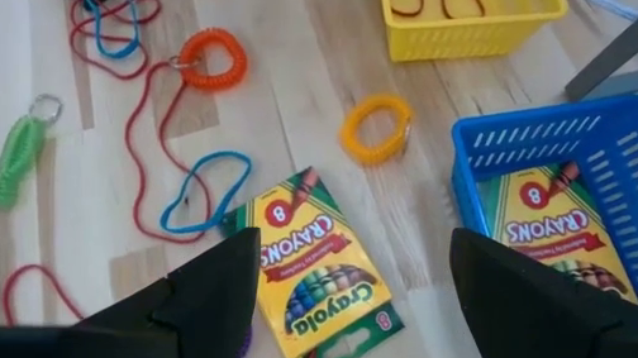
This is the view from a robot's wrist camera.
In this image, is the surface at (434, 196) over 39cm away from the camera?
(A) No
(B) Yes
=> A
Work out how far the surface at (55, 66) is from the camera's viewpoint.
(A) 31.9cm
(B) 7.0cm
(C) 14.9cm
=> A
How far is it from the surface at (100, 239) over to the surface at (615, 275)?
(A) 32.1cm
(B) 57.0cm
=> A
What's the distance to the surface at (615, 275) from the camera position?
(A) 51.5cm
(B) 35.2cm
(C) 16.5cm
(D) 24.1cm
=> D
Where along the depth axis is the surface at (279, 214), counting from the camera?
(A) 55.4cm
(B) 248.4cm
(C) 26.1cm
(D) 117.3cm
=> C
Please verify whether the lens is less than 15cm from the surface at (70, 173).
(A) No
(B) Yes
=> A
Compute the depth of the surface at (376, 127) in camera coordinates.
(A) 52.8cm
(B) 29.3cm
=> B
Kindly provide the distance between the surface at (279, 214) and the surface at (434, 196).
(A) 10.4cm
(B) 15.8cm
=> A
